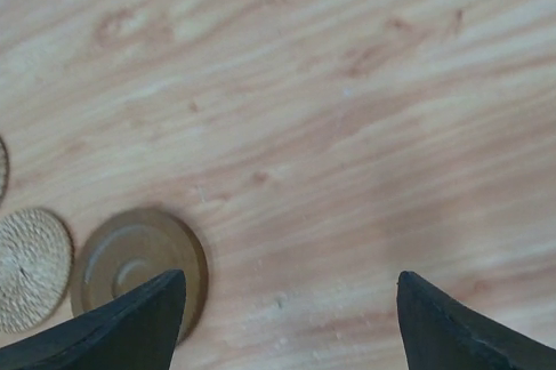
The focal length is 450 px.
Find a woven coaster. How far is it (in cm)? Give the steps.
Position in the image: (23, 266)
Endpoints: (3, 331), (43, 210)
Apparent span = sqrt((43 - 3)^2 + (331 - 210)^2) = 127 px
Actual span: about 10.1 cm
Distance = focal length * actual span / apparent span = 450 * 10.1 / 127 = 35.8 cm
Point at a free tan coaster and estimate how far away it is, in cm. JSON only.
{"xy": [143, 243], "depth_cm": 32.0}
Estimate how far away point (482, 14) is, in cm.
28.5
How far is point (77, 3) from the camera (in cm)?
40.0
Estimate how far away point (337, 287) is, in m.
0.279
